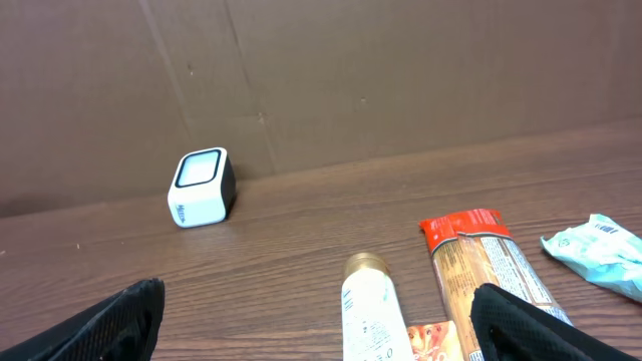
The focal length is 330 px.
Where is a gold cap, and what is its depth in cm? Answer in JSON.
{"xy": [364, 260], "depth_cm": 30.1}
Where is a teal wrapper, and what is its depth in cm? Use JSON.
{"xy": [596, 247], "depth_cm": 28.4}
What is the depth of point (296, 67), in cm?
56.2
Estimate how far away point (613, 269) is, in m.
0.268
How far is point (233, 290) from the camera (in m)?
0.378
